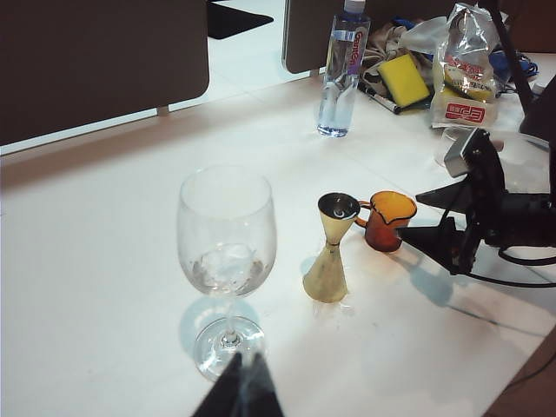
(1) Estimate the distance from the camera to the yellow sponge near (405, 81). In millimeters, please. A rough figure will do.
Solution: The yellow sponge near (405, 81) sits about 845mm away.
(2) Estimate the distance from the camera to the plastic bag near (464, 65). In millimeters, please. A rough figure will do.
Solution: The plastic bag near (464, 65) sits about 809mm away.
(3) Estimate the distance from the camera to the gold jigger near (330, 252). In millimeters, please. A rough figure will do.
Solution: The gold jigger near (330, 252) sits about 429mm away.
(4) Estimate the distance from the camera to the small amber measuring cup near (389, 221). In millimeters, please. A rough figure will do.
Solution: The small amber measuring cup near (389, 221) sits about 503mm away.
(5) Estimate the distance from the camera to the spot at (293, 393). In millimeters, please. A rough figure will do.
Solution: The spot at (293, 393) sits about 373mm away.
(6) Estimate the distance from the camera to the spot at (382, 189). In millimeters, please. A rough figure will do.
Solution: The spot at (382, 189) sits about 634mm away.
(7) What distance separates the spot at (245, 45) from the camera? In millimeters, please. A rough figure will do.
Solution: The spot at (245, 45) sits about 1121mm away.
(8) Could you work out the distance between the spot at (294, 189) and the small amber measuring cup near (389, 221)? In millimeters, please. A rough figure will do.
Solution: That's roughly 172mm.
